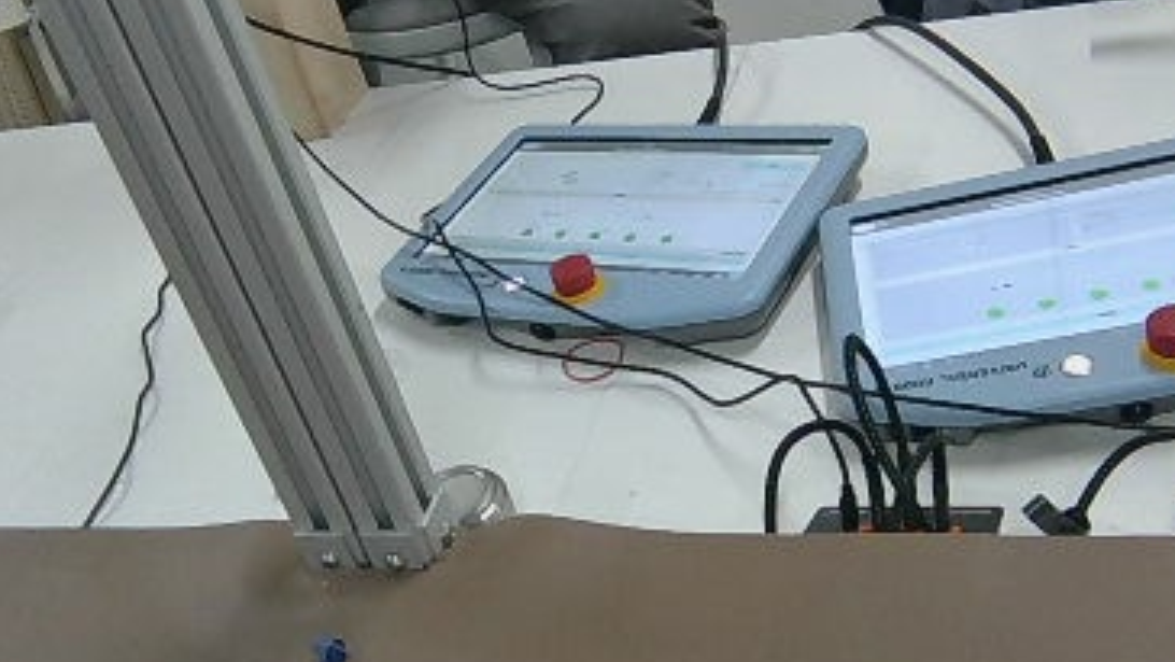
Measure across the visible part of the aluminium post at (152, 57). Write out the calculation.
Physical size ≈ 6.8 cm
Opposite edges: (77, 94), (240, 15)
Apparent size = √((240 − 77)² + (94 − 15)²) = 181 px
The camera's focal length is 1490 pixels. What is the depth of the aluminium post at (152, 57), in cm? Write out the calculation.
Depth = focal length × physical size / apparent size = 1490 × 6.8 / 181 = 56.0 cm
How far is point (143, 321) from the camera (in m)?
1.144
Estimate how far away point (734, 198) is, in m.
1.008
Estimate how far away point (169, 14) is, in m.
0.513
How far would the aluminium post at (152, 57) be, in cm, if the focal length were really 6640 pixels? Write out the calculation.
Depth = focal length × physical size / apparent size = 6640 × 6.8 / 181 = 249.5 cm
